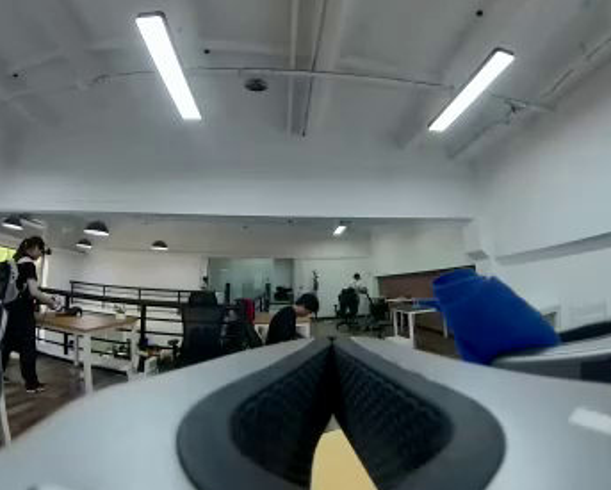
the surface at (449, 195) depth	3.87 m
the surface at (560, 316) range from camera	2.62 m
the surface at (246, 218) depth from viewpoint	3.65 m
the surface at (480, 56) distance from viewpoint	2.08 m
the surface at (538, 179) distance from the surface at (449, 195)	1.38 m
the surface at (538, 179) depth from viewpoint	2.74 m
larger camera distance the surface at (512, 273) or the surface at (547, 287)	The surface at (512, 273)
